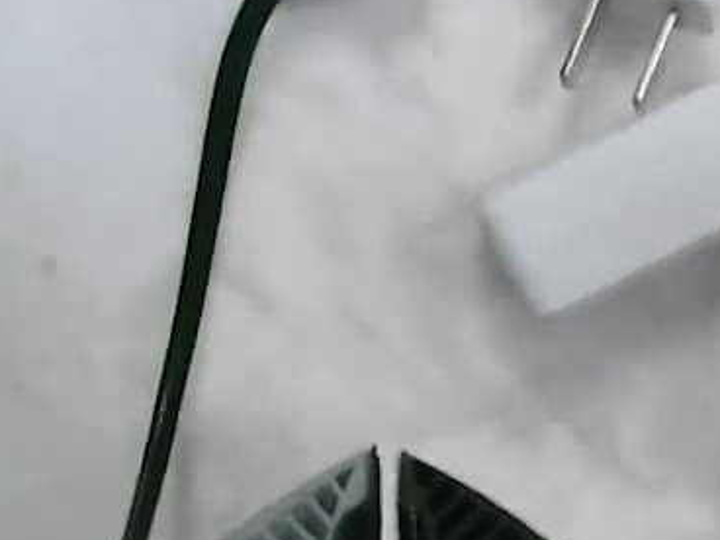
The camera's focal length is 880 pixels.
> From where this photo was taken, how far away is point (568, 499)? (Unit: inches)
Approximately 6.5 in.
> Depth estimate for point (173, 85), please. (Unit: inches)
Approximately 6.7 in.
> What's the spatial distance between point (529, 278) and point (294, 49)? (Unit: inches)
Approximately 2.6 in.
